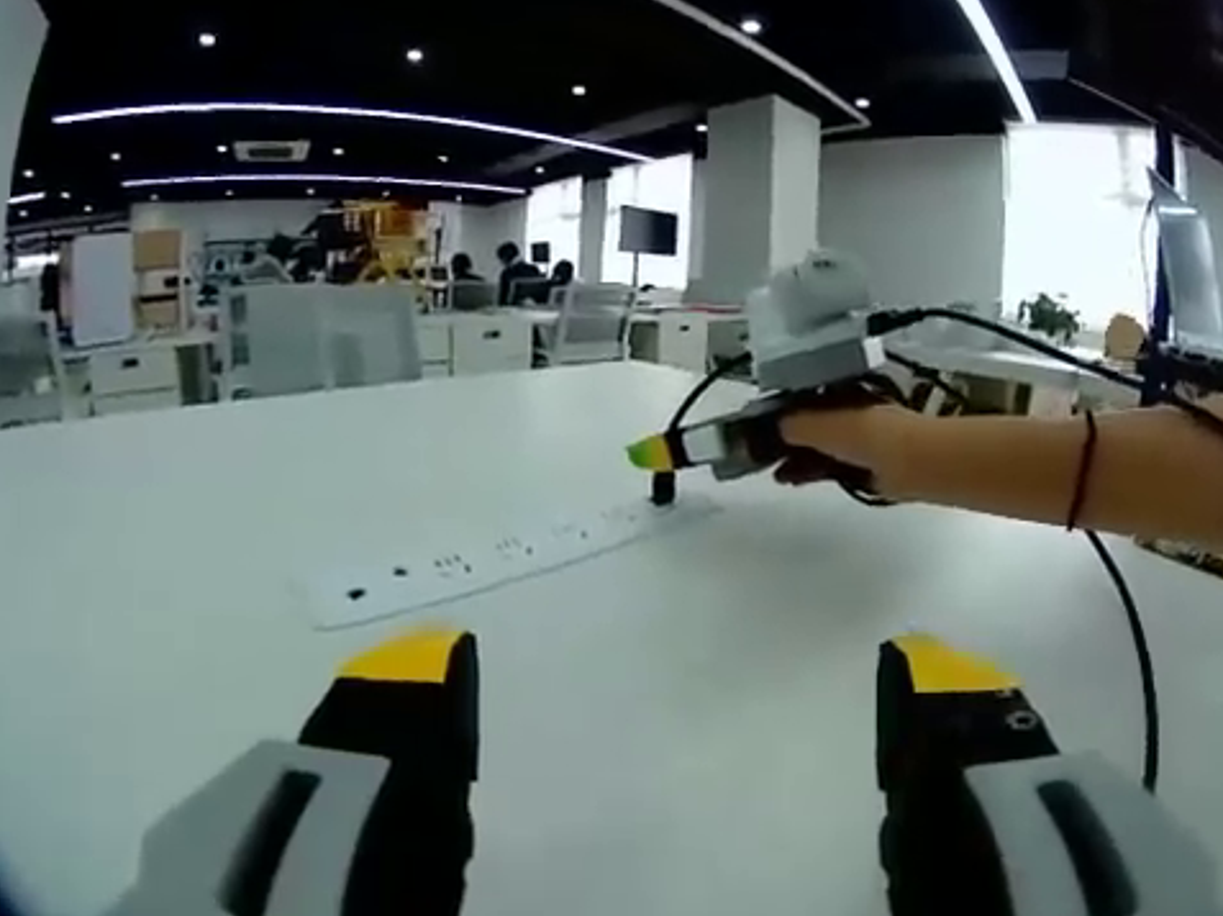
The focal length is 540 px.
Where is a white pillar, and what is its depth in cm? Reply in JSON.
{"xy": [760, 191], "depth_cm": 397.4}
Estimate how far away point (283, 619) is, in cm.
20.2
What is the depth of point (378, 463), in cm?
44.2
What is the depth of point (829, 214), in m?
5.074
